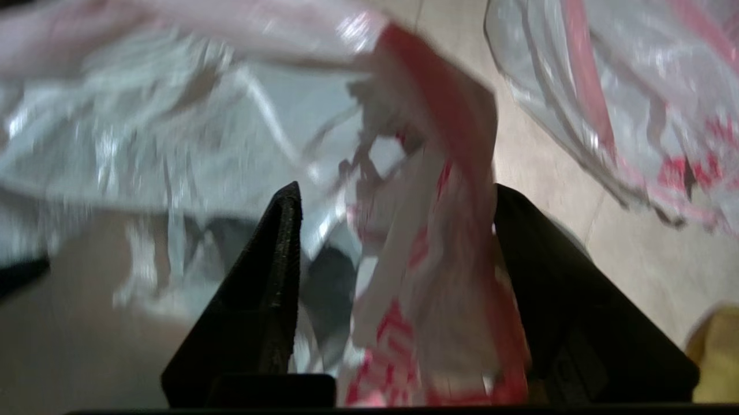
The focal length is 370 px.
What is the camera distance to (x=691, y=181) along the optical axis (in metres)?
0.356

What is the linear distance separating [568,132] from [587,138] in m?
0.049

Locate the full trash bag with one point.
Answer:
[605, 86]

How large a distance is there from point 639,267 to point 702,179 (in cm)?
19.3

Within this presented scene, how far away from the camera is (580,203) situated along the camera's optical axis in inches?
19.63

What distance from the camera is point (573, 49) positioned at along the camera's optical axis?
1.173ft

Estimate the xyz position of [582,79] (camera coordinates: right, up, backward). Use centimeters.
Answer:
(20.9, 12.8, -36.3)

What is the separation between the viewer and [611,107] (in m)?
0.414

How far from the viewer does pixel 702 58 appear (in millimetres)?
306

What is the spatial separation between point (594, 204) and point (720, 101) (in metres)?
0.210

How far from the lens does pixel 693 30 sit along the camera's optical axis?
0.305m

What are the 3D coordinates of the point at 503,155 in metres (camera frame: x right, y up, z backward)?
(0.180, 0.072, -0.505)

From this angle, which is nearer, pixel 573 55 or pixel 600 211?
pixel 573 55

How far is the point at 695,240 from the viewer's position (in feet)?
1.575

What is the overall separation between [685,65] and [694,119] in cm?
4.7

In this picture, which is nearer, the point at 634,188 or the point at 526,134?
the point at 634,188

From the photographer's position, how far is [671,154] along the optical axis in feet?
1.225

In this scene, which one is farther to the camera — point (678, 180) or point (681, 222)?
point (681, 222)
